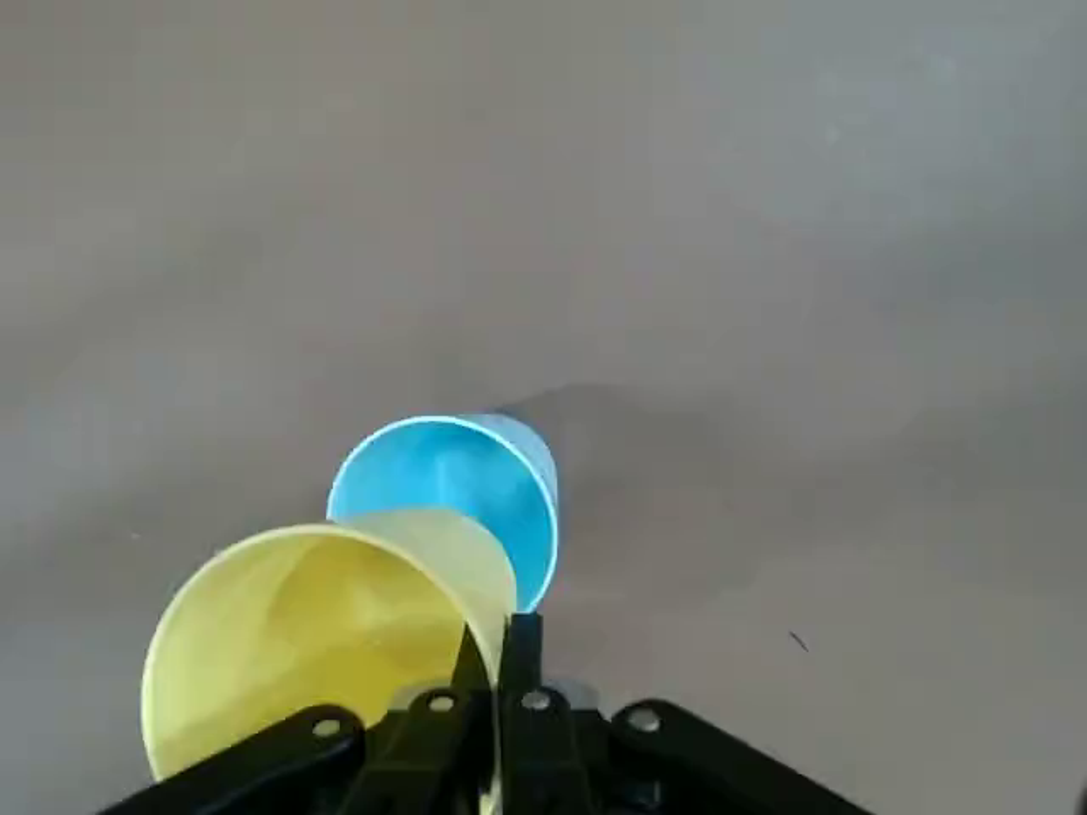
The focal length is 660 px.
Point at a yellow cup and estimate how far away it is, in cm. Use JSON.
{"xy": [299, 618], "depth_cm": 17.6}
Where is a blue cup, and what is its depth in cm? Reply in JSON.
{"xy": [481, 466], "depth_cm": 28.7}
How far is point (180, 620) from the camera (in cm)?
14.0
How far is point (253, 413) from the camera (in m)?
0.305
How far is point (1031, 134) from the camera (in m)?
0.247
